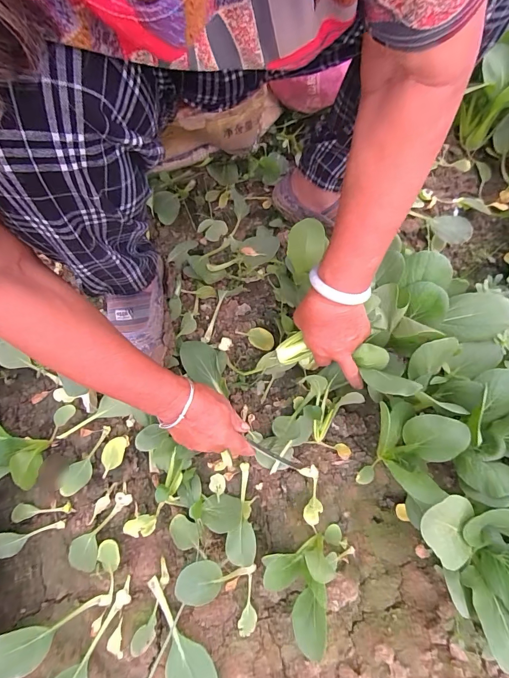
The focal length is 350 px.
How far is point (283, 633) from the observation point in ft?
1.474

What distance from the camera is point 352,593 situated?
1.473 feet

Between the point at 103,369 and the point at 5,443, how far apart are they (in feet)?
0.715

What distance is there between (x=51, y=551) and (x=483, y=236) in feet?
2.933

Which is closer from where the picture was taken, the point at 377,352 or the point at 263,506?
the point at 377,352

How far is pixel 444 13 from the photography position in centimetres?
22.8

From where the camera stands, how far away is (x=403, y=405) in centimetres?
45.4

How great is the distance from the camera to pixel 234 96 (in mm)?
403

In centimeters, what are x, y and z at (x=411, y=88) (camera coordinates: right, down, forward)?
(12.9, -20.5, 28.6)

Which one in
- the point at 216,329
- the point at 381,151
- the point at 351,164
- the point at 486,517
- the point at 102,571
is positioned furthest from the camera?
the point at 216,329

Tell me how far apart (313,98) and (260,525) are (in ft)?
2.446

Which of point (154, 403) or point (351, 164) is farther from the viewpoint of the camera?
point (154, 403)

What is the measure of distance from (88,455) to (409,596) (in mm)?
488

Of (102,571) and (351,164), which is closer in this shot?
(351,164)

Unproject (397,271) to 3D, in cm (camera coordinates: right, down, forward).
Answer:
(19.9, -9.4, 48.7)

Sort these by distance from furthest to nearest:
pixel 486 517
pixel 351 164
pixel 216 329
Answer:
pixel 216 329, pixel 486 517, pixel 351 164

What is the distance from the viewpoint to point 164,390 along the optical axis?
38.7cm

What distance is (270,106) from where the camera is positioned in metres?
0.693

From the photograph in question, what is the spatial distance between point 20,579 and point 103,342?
36.1 centimetres

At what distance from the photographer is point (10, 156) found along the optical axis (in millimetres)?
207

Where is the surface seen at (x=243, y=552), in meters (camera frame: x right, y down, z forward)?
(-0.015, 0.275, 0.453)

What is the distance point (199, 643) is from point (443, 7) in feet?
2.162

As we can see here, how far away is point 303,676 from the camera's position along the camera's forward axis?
0.426m
